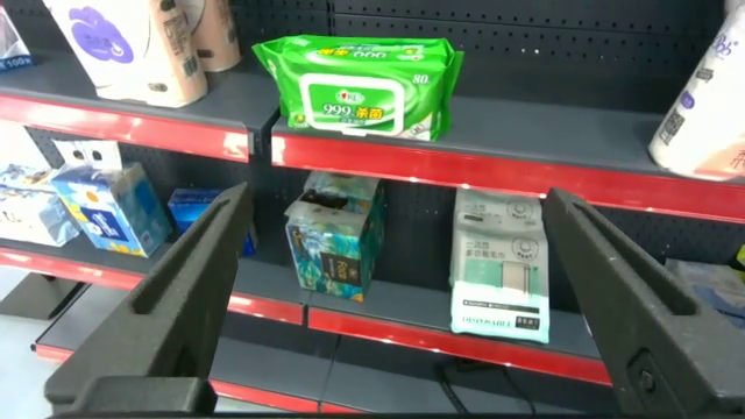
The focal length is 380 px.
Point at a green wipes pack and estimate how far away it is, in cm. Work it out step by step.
Location: (354, 86)
Opposite edges: (276, 85), (452, 90)
Apparent size = √((452 - 276)² + (90 - 85)²) = 176 px
Actual size ≈ 19.4 cm
Distance from the camera = focal length × actual size / apparent size = 380 × 19.4 / 176 = 41.9 cm
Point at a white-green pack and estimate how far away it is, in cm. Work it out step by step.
Location: (501, 274)
Opposite edges: (451, 266), (547, 266)
Apparent size = 547 - 451 = 96 px
Actual size ≈ 17.6 cm
Distance from the camera = focal length × actual size / apparent size = 380 × 17.6 / 96 = 69.7 cm
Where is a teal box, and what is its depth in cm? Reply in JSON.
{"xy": [338, 238], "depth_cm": 62.1}
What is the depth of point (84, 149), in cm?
71.4
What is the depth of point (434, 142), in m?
0.445
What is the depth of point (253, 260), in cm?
80.6
